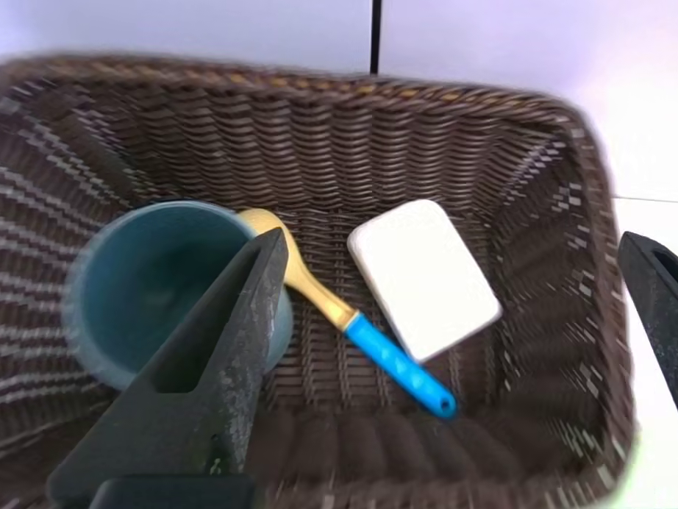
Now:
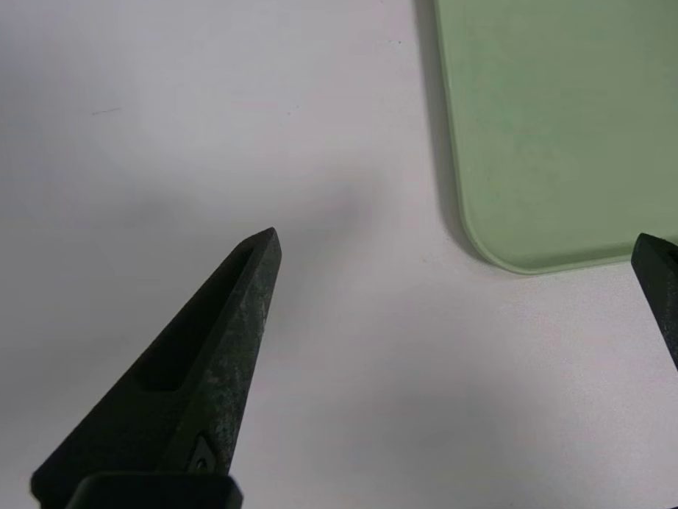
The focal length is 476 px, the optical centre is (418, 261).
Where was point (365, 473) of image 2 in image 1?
out of view
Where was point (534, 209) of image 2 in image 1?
out of view
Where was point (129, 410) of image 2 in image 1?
on the gripper
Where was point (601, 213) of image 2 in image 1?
out of view
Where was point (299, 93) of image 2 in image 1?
out of view
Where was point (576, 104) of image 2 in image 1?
out of view
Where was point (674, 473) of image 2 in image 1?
out of view
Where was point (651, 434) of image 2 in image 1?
out of view
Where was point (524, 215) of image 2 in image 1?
out of view
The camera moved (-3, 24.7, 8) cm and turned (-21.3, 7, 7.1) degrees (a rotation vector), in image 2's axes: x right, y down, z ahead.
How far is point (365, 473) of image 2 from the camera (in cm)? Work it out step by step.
Same point in image 1: out of view, so can't triangulate
Depth by eye ≈ 22.2 cm
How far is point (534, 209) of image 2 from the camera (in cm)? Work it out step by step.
Same point in image 1: out of view, so can't triangulate
Depth by eye ≈ 23.7 cm
